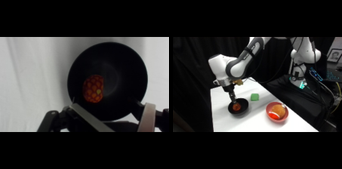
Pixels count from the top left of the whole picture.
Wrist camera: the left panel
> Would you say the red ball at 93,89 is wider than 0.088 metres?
no
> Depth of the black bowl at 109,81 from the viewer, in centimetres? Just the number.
25.2
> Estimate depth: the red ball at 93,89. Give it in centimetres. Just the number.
23.7
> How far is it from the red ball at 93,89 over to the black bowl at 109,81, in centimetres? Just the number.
5.4
